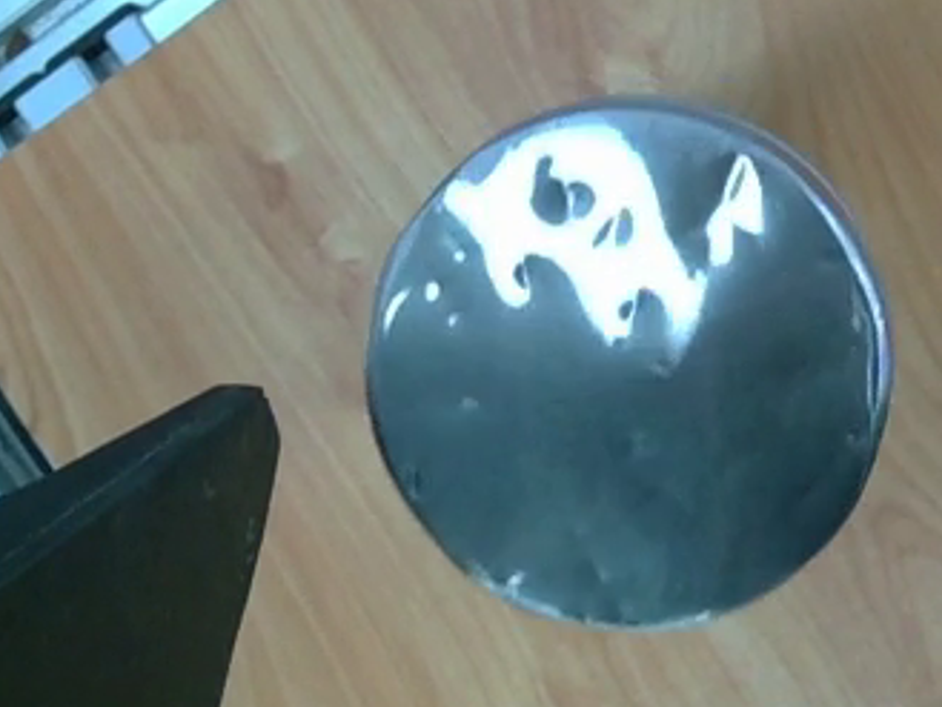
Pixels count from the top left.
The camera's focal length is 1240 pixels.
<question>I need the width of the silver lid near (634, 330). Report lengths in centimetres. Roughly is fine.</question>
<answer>5 cm.</answer>
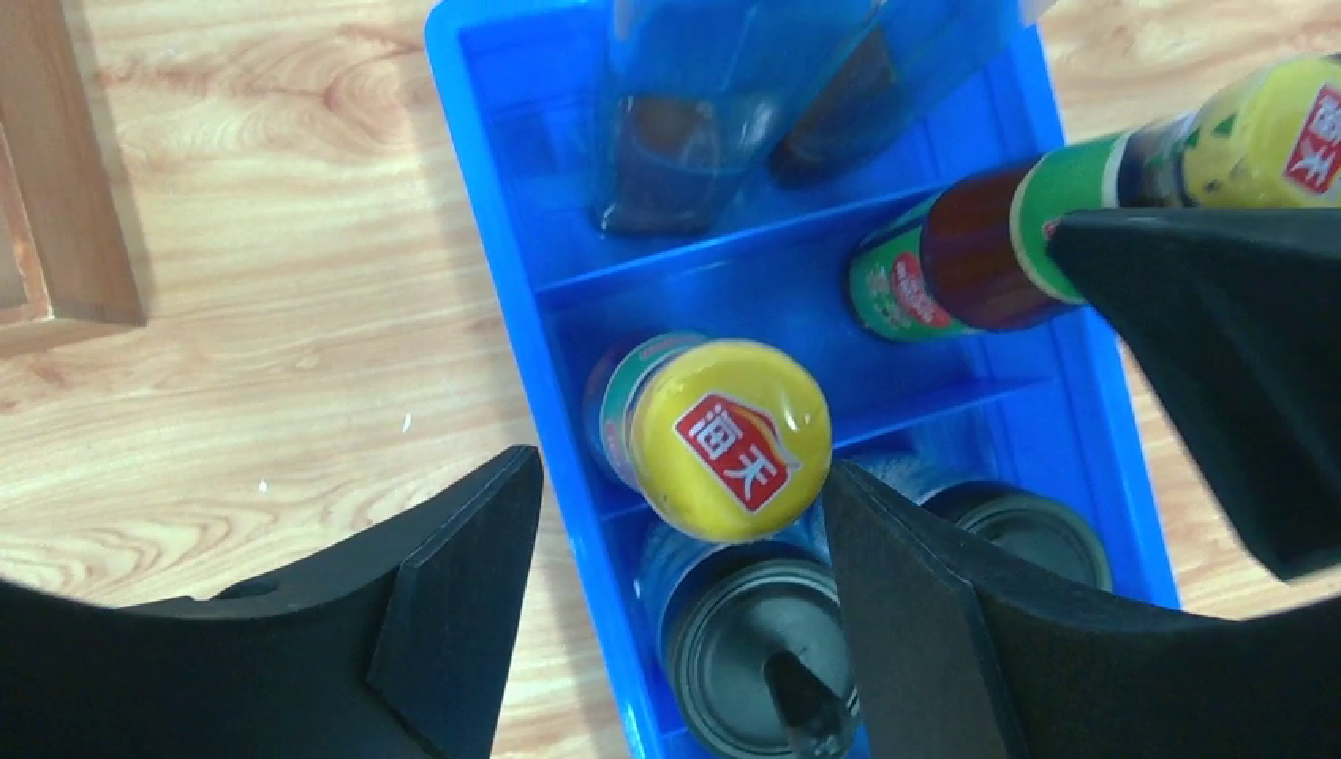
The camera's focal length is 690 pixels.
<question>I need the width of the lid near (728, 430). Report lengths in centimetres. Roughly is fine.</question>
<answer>3 cm.</answer>
